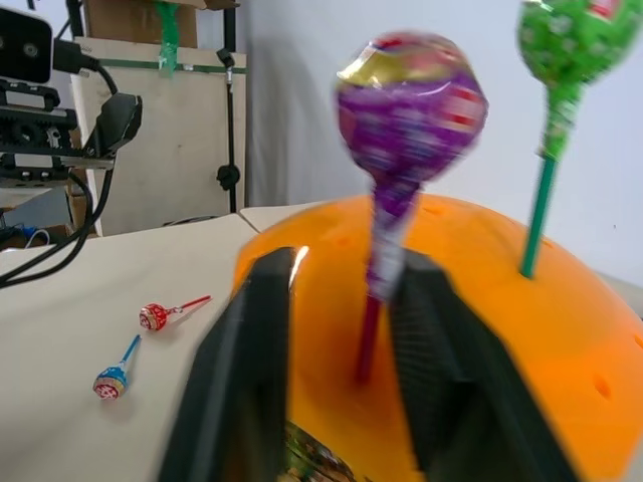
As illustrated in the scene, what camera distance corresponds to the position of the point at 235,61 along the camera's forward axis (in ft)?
3.249

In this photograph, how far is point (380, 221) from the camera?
85 millimetres

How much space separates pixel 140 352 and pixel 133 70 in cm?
77.3

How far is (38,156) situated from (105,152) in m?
0.034

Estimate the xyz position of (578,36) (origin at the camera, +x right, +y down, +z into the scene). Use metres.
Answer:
(0.078, -0.060, 0.115)

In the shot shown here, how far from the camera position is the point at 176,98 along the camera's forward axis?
0.957 meters

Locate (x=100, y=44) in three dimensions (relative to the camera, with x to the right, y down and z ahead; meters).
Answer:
(-0.479, -0.432, 0.865)

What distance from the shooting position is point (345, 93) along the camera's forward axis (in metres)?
0.085

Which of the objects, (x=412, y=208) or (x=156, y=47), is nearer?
(x=412, y=208)

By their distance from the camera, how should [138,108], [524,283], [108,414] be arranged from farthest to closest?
1. [108,414]
2. [138,108]
3. [524,283]

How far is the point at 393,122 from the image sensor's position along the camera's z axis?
0.078 m

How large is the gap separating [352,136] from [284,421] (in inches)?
2.33

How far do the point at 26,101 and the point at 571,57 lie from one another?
0.258 metres

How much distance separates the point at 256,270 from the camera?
8.1cm

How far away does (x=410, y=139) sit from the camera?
0.078 meters

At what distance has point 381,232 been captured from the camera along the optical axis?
8.5cm

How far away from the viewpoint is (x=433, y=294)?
0.076 metres

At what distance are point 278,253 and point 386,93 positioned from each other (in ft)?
0.132

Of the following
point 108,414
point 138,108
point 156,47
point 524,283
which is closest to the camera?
point 524,283

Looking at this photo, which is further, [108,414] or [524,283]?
[108,414]

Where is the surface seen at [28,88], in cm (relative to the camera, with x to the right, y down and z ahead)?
(-16.1, -8.4, 21.7)

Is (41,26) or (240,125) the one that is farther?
(240,125)

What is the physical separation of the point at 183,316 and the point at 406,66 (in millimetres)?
393
